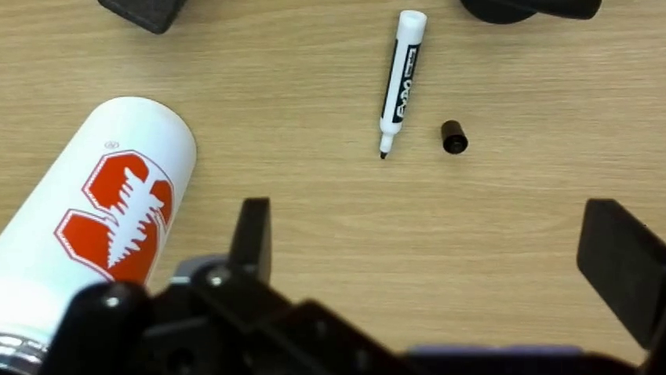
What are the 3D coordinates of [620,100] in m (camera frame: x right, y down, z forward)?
(0.212, -0.065, 0.430)

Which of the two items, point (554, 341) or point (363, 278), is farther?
point (554, 341)

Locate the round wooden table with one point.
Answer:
[296,52]

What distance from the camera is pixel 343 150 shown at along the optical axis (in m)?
0.456

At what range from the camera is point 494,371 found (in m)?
0.094

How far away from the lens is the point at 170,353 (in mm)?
113

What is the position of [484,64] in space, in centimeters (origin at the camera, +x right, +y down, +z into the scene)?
(10.9, -8.9, 41.4)

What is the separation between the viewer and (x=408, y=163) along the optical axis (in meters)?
0.464

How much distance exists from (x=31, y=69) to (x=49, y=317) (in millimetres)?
224

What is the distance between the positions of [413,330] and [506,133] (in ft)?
0.753

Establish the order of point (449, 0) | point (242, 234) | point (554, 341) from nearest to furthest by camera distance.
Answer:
point (242, 234) < point (449, 0) < point (554, 341)

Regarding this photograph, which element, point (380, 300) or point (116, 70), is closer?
point (116, 70)

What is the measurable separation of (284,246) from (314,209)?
0.164ft

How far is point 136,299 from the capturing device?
0.107 metres

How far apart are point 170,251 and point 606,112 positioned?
379 millimetres

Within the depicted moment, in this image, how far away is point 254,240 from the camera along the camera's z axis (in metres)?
0.132

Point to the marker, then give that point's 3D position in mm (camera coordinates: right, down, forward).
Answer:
[402, 75], at (48, -78, 400)

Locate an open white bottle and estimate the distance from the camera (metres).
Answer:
(44, 241), 0.298 metres

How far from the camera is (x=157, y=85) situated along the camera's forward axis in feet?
1.392

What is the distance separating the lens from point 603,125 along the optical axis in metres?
0.442
